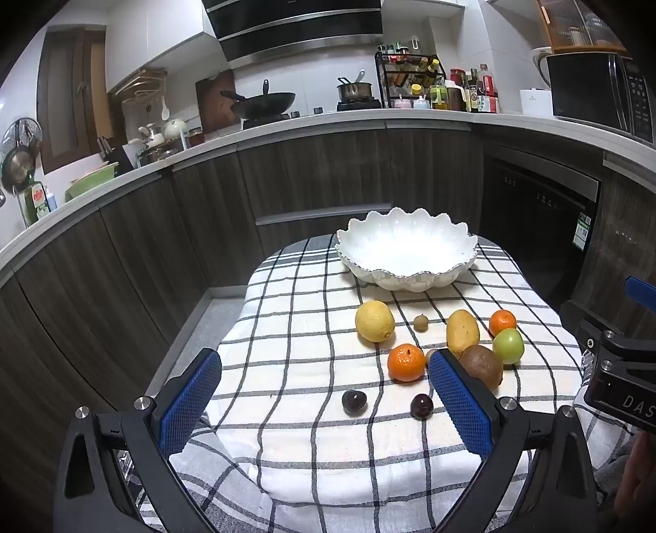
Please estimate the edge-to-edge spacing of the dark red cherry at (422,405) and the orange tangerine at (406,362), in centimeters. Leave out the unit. 2.8
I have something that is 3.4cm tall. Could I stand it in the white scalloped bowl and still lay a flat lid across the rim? Yes.
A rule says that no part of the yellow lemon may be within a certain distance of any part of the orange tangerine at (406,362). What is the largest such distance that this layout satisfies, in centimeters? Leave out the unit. 3.2
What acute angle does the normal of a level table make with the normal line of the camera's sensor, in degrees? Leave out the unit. 60
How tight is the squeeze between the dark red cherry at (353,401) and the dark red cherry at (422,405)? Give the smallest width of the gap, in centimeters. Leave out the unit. 5.0
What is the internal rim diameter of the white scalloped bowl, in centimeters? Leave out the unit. 27.1
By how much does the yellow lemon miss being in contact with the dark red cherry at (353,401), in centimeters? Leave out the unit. 8.3
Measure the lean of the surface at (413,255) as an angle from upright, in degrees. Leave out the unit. 88
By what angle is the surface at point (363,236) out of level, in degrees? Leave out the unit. 48
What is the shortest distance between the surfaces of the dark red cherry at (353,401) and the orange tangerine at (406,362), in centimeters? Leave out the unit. 4.2
